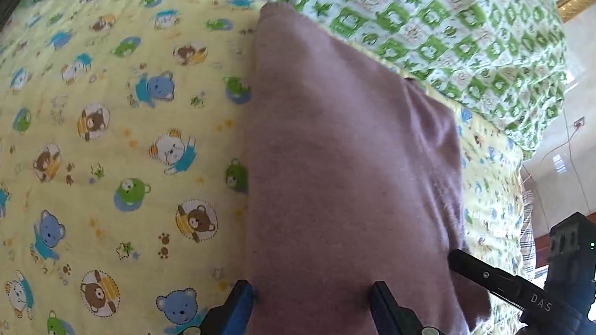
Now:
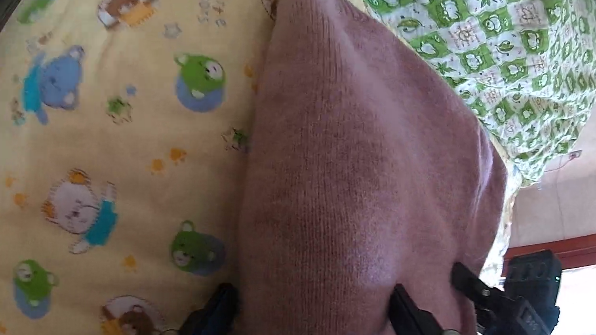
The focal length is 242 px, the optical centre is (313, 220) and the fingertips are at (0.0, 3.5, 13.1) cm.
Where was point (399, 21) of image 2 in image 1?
[362, 38]
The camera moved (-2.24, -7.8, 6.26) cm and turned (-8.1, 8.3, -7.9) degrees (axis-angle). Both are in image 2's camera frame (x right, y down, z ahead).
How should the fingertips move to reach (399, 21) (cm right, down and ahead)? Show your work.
In image 1: (362, 38)
Lens distortion: too large to triangulate
Depth ≈ 18.0 cm
Right of the camera ≈ 9.2 cm
Down from the camera ≈ -21.4 cm
Offset = (right, down, depth) - fingertips = (9.2, -21.4, 18.0) - (0.0, 3.5, 13.1) = (9.2, -24.9, 4.9) cm
Between the fingers? no
